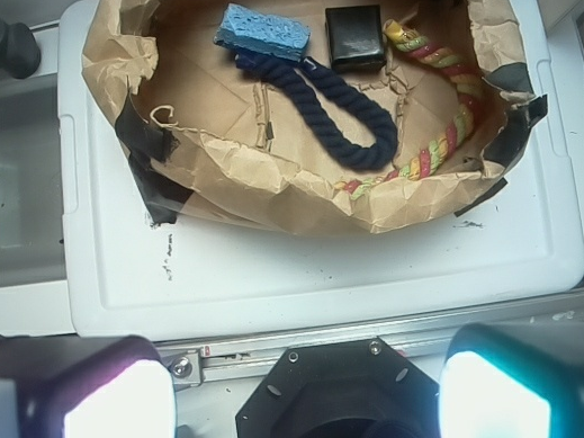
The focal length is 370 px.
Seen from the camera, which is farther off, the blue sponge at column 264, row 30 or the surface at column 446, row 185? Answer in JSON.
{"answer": "blue sponge at column 264, row 30"}

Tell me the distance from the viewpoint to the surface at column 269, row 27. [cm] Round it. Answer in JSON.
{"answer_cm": 29}

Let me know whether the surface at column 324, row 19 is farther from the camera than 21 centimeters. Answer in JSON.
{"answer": true}

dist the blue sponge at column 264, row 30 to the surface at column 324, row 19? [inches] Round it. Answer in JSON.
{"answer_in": 2}

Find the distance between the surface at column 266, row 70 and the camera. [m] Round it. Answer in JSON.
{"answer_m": 0.30}

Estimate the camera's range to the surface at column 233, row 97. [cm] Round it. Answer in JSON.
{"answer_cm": 31}

